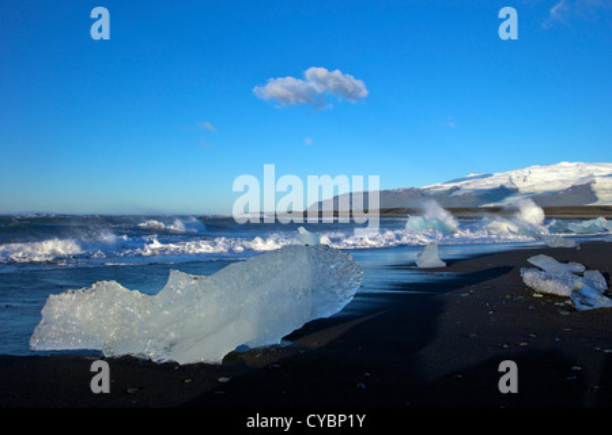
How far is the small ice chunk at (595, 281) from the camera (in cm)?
512.1
